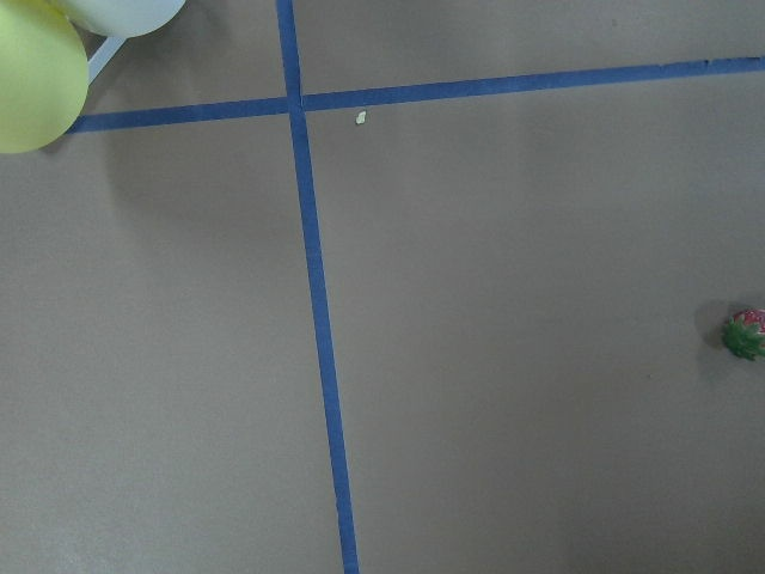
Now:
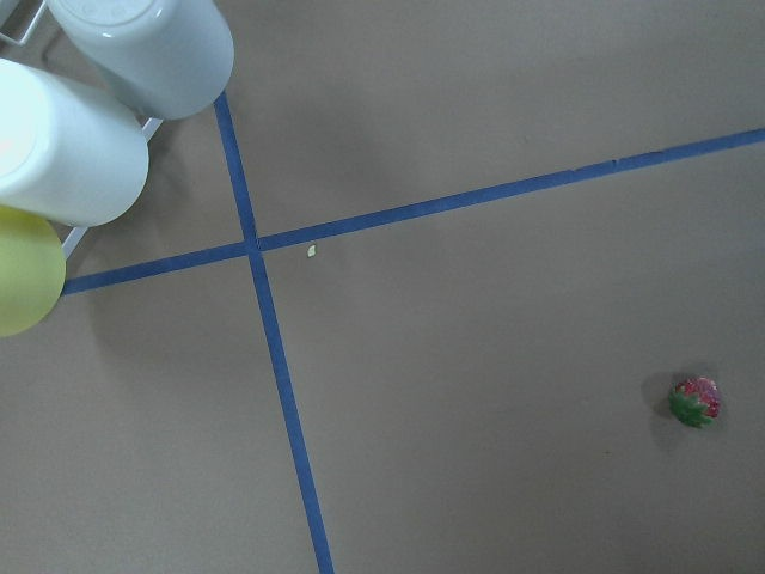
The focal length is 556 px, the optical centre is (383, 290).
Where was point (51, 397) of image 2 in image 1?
[57, 245]
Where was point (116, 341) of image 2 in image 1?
[134, 192]
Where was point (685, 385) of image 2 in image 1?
[745, 314]
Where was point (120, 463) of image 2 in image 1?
[127, 326]
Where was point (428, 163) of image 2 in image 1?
[502, 34]
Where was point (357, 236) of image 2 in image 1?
[414, 107]
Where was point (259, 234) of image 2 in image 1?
[304, 92]
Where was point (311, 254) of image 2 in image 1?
[360, 121]
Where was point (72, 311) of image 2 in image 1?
[86, 151]
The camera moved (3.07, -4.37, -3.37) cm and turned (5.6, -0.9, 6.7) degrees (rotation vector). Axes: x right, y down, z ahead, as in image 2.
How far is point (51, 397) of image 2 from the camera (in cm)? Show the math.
Match in image 1: (57, 245)
Lens distortion: small
With the camera's turn undone = (57, 245) rotated by (-5.6, 0.9, -6.7) degrees = (69, 337)
Parallax in y = 337 - 397 = -60 px
Pixels from centre = 337 - 290 = 47 px
Depth = (focal length * move down - pixels from centre * move ahead) / parallax = (556 * (-4.37) - 47 * (-3.37)) / (-60) = (-2429.72 - (-158.39)) / (-60) = -2271.33 / (-60) = 37.9 cm
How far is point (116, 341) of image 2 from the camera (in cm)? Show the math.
Match in image 1: (134, 192)
Lens distortion: small
With the camera's turn undone = (134, 192) rotated by (-5.6, 0.9, -6.7) degrees = (140, 276)
Parallax in y = 276 - 341 = -65 px
Pixels from centre = 276 - 290 = -14 px
Depth = (focal length * move down - pixels from centre * move ahead) / parallax = (556 * (-4.37) - (-14) * (-3.37)) / (-65) = (-2429.72 - 47.18) / (-65) = -2476.9 / (-65) = 38.1 cm
